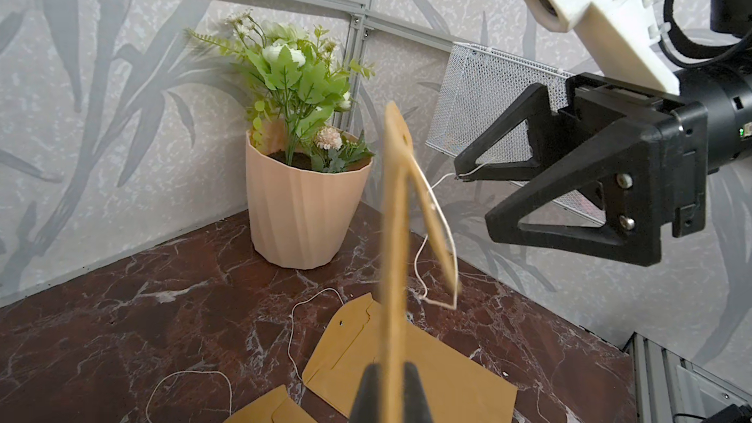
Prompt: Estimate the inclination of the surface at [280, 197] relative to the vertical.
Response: Around 8 degrees

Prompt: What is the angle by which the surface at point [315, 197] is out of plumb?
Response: Around 7 degrees

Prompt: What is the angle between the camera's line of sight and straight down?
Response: Around 60 degrees

